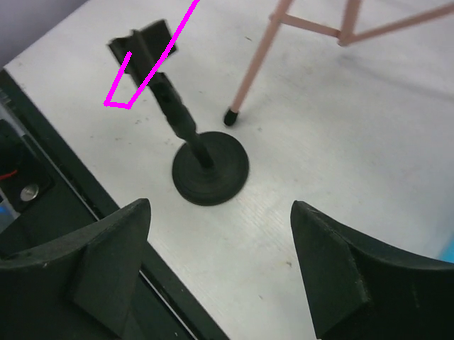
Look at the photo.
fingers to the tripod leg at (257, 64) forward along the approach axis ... 24cm.
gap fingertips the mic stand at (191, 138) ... 16cm.
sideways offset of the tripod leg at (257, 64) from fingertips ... Right by 4cm.
